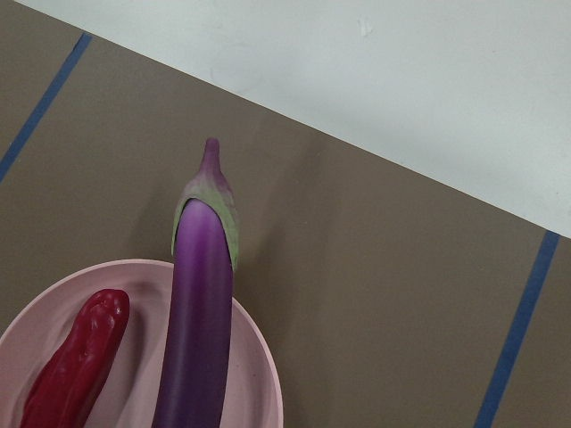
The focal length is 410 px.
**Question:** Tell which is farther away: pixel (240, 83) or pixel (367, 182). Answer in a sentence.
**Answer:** Between pixel (240, 83) and pixel (367, 182), the more distant from the lens is pixel (240, 83).

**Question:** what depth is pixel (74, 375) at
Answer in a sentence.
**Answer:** From the viewpoint of this photo, pixel (74, 375) is 10.2 inches away.

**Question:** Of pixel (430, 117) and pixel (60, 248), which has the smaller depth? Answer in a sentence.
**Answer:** In the depth comparison of pixel (430, 117) and pixel (60, 248), the closer one is pixel (60, 248).

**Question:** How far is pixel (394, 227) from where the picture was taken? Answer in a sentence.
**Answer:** In this image, the depth of pixel (394, 227) is roughly 12.0 inches.

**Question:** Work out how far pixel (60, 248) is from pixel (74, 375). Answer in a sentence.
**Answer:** The distance separating pixel (60, 248) and pixel (74, 375) is roughly 4.0 inches.

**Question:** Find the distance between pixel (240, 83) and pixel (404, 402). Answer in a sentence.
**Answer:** distance from pixel (240, 83) to pixel (404, 402) is roughly 13.4 inches

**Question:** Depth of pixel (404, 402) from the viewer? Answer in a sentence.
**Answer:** From the lens, pixel (404, 402) is about 11.0 inches away.

